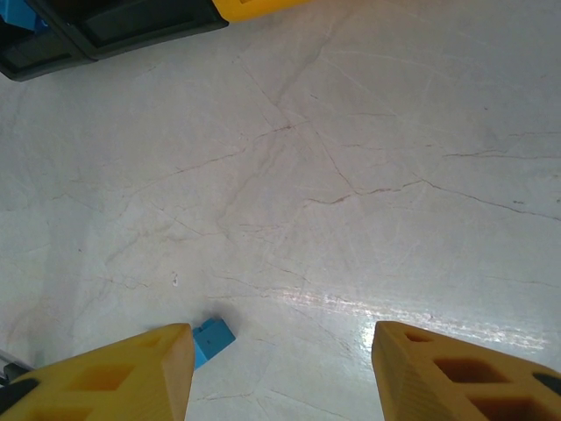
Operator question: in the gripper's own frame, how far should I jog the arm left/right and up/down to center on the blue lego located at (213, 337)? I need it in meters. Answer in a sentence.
It's 0.048 meters to the left and 0.118 meters down in the gripper's frame.
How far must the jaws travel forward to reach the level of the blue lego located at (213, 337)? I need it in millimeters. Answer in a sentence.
Depth-wise, along the approach, the blue lego located at (213, 337) lies in front of the fingers by 115 millimeters.
